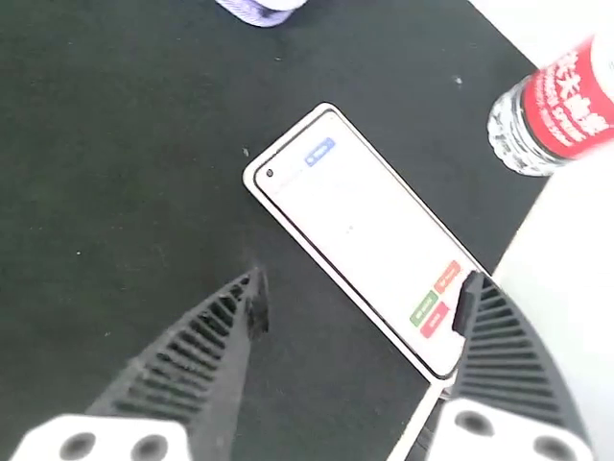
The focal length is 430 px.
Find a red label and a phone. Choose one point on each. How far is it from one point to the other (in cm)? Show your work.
Red label: at (556, 107), depth ~ 24.6 cm
Phone: at (355, 231), depth ~ 24.3 cm
Difference in the image plane ~ 13.3 cm
Depth difference = 24.6 - 24.3 = 0.3 cm
Straight-line distance = sqrt(difference in the image plane**2 + depth difference**2) = sqrt(13.3**2 + 0.3**2) = 13.3 cm
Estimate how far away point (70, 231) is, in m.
0.203
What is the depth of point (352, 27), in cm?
27.8
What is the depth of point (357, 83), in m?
0.270
